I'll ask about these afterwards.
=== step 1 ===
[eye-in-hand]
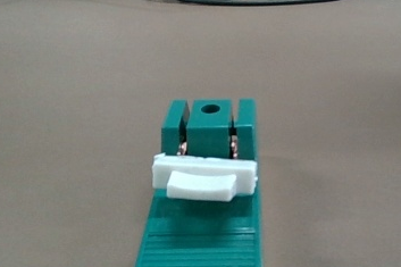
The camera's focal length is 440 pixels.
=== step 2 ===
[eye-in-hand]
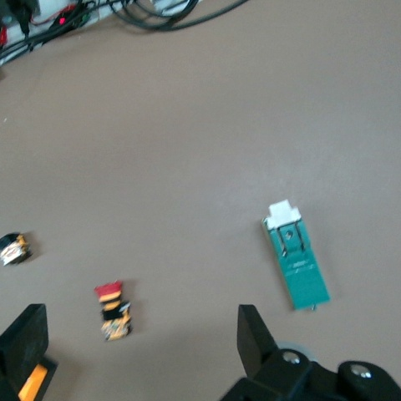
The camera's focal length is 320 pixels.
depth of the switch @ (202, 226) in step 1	16 centimetres.
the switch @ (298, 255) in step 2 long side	13 centimetres.
